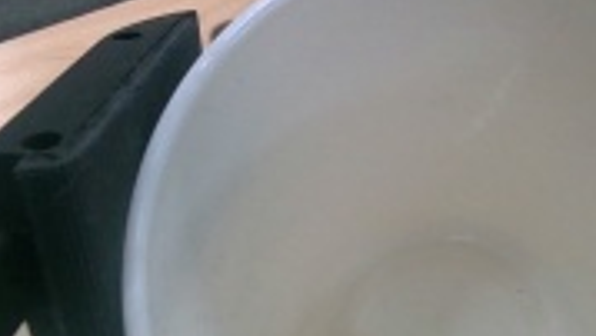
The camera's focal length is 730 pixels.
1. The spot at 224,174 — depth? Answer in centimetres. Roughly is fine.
approx. 9 cm
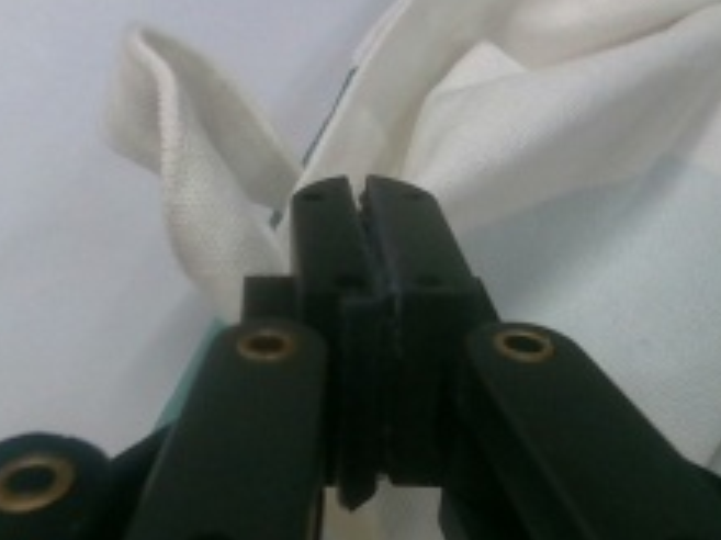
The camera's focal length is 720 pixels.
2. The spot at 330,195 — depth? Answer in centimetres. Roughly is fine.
approx. 12 cm
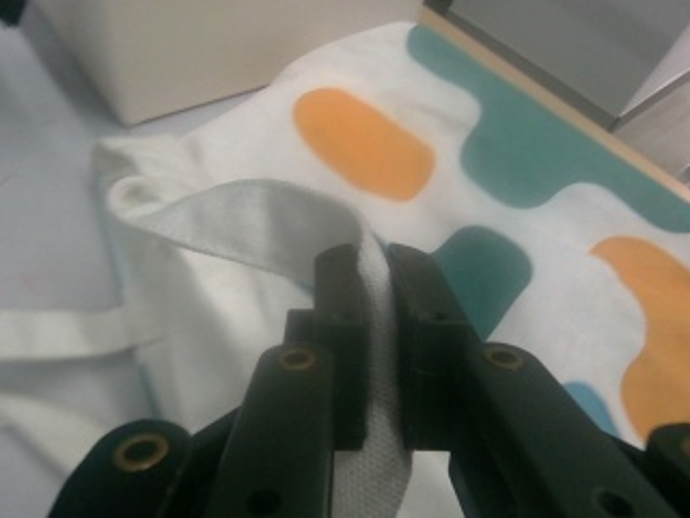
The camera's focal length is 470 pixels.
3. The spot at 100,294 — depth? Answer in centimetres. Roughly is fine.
approx. 24 cm
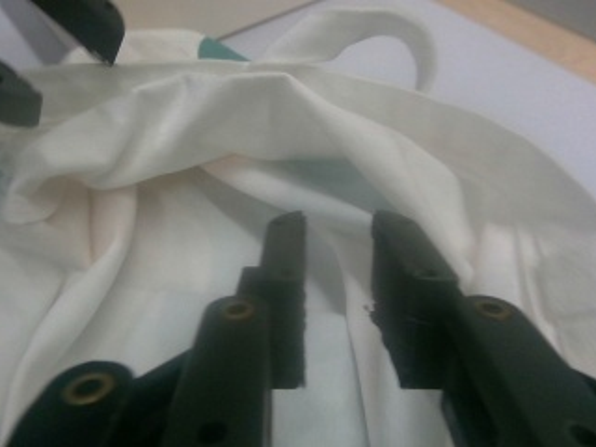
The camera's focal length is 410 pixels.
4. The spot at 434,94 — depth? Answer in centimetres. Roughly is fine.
approx. 30 cm
